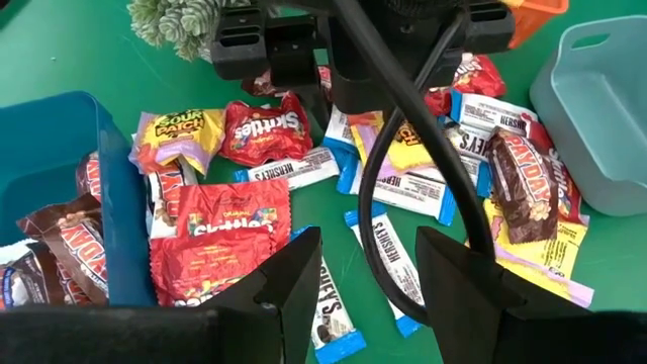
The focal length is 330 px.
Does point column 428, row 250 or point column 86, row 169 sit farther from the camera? Point column 86, row 169.
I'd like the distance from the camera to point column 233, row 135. 27 centimetres.
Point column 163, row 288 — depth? 22 centimetres.
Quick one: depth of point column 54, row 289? 21 centimetres.
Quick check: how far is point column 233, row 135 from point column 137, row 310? 25 centimetres.
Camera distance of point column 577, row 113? 30 centimetres.
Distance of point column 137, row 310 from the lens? 4 centimetres.
